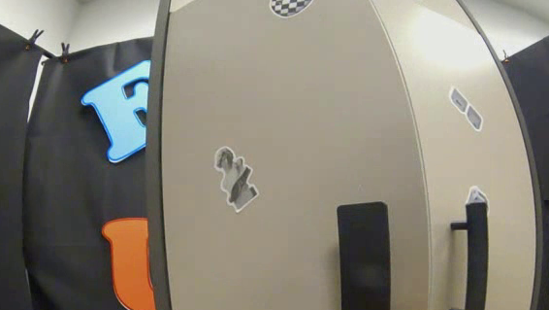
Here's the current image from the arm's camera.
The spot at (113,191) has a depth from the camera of 77.6 cm.
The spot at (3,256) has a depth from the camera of 53.6 cm.
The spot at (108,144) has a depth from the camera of 82.4 cm.
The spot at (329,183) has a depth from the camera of 21.3 cm.
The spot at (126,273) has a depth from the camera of 70.1 cm.
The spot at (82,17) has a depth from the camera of 135.2 cm.
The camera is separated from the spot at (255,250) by 23.5 cm.
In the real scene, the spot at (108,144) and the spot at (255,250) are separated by 76.5 cm, point to point.
